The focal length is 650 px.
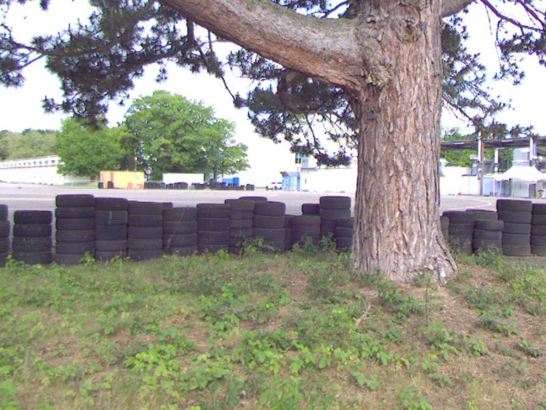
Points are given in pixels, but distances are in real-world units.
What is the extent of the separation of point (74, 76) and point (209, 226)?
3.66 meters

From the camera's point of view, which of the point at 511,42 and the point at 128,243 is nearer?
the point at 128,243

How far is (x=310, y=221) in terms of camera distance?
13.0 metres

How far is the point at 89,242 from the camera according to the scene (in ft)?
35.8

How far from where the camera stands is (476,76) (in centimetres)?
985

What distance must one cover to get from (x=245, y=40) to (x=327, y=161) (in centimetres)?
873

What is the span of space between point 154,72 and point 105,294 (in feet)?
18.3

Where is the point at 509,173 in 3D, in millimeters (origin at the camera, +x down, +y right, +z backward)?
(-3648, 28683, -78466)

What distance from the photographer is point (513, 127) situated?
34.1ft

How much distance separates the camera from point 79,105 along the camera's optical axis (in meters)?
11.8

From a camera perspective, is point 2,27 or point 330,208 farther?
point 330,208

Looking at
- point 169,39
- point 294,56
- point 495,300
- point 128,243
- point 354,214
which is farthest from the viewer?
point 128,243

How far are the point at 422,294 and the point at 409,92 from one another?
1.99 m

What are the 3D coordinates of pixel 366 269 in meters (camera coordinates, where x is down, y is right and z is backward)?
(0.64, 0.98, -6.81)

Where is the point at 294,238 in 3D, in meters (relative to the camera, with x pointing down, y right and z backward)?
(0.57, 0.39, -11.61)

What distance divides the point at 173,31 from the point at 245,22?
4395mm

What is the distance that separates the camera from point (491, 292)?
20.3 feet

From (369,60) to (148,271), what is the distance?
388 centimetres

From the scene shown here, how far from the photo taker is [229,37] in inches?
251

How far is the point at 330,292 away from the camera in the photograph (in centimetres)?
620

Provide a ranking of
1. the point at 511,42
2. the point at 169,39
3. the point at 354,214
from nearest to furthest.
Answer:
the point at 354,214 < the point at 169,39 < the point at 511,42

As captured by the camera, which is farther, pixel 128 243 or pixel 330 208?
pixel 330 208

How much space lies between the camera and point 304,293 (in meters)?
6.52
